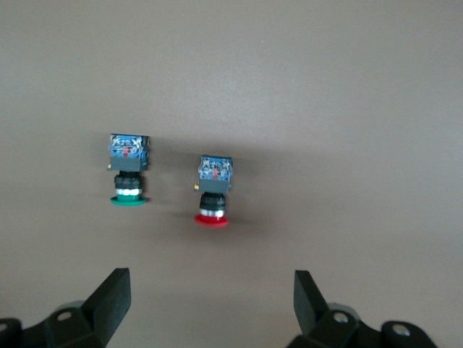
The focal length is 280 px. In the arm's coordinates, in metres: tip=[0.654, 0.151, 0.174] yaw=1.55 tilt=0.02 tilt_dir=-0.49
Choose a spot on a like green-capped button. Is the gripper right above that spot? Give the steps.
Like green-capped button: at (128, 174)
Where the gripper would land: (223, 210)
Offset right in the picture ≈ -0.104 m
Offset up in the picture ≈ 0.042 m
Picture right, in the arm's axes = (cos(yaw), sin(yaw)) = (cos(1.55), sin(1.55)) = (0.021, 1.000)
Picture up, in the arm's axes = (-sin(yaw), cos(yaw)) = (-1.000, 0.021)
Move = offset right * picture right + offset up * picture up = -0.104 * (0.021, 1.000) + 0.042 * (-1.000, 0.021) = (-0.044, -0.103) m
Goal = tip + move = (0.654, 0.151) + (-0.044, -0.103) = (0.610, 0.048) m
Length of the move = sqrt((-0.044)^2 + (-0.103)^2) = 0.112 m
Lined up (within 0.02 m)? 0.112 >= 0.02, so no
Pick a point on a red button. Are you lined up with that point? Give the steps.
Red button: at (213, 193)
Where the gripper would land: (223, 210)
Offset right in the picture ≈ -0.011 m
Offset up in the picture ≈ 0.018 m
Picture right, in the arm's axes = (cos(yaw), sin(yaw)) = (cos(1.55), sin(1.55)) = (0.021, 1.000)
Picture up, in the arm's axes = (-sin(yaw), cos(yaw)) = (-1.000, 0.021)
Move = offset right * picture right + offset up * picture up = -0.011 * (0.021, 1.000) + 0.018 * (-1.000, 0.021) = (-0.018, -0.011) m
Goal = tip + move = (0.654, 0.151) + (-0.018, -0.011) = (0.636, 0.140) m
Length of the move = sqrt((-0.018)^2 + (-0.011)^2) = 0.021 m
Lined up (within 0.02 m)? 0.021 >= 0.02, so no
